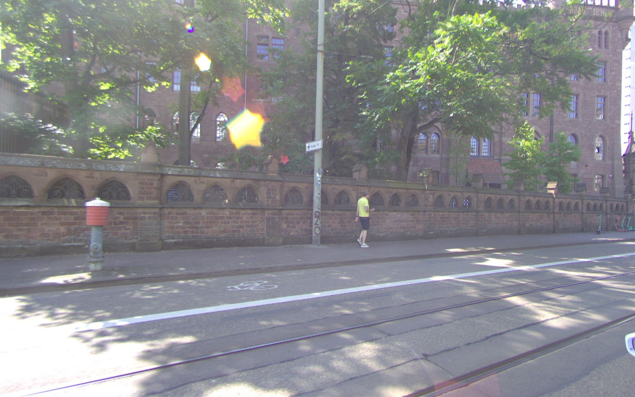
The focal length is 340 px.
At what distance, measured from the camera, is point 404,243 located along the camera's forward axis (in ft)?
38.1

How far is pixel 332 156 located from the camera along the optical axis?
2068cm

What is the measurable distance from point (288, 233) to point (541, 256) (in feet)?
25.5

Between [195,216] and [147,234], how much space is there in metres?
1.27

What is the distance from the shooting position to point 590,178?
33.6 m

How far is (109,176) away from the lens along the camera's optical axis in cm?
845

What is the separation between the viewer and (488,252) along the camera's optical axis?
11.1m

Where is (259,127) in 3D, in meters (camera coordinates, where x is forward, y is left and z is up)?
(13.00, 2.23, 2.64)

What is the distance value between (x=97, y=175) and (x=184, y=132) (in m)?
8.30

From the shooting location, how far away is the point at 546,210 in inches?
756

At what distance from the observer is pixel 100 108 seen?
9874 mm

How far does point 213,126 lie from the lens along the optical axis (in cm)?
2790

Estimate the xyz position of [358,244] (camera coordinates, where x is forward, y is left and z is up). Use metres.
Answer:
(10.93, -1.33, -1.46)

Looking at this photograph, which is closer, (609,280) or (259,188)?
(609,280)

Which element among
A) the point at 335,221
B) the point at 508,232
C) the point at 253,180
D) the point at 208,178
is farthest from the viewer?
the point at 508,232

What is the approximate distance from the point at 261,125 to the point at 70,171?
6490 mm

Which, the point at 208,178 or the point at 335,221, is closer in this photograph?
the point at 208,178

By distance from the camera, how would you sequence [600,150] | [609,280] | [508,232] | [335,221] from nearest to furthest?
[609,280], [335,221], [508,232], [600,150]

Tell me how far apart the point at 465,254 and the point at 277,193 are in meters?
6.12

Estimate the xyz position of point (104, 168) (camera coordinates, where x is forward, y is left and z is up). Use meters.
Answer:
(8.27, 5.26, 0.72)

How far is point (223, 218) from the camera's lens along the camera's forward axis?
9.80m

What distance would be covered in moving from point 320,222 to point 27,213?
7.76 m

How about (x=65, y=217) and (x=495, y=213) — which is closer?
(x=65, y=217)
